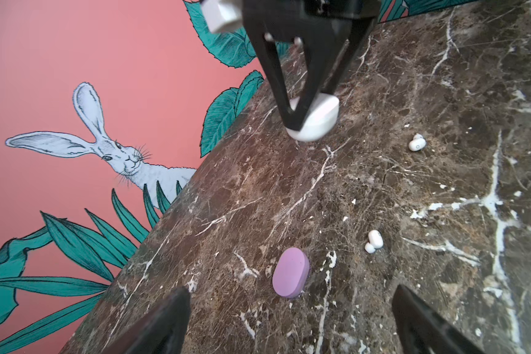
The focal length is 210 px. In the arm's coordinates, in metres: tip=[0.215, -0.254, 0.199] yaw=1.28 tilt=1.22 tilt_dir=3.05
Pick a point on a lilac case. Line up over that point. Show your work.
Lilac case: pixel (290, 276)
Spot straight below the gripper: (369, 336)
Offset right in the image ≈ -0.081 m
Offset up in the image ≈ 0.061 m
Image right, in the arm's axes = (cos(yaw), sin(yaw)) = (cos(1.28), sin(1.28)) = (0.287, 0.958)
Image up, in the arm's axes = (-sin(yaw), cos(yaw)) = (-0.958, 0.287)
Move = offset right × image right + offset up × image up = -0.081 × (0.287, 0.958) + 0.061 × (-0.958, 0.287) = (-0.082, -0.060) m
Target = tip + move = (0.215, -0.254) + (-0.082, -0.060) = (0.133, -0.314) m
Distance to move = √((-0.082)² + (-0.060)²) = 0.102 m
Lined up to begin with (within 0.02 m)? 0.102 ≥ 0.02, so no
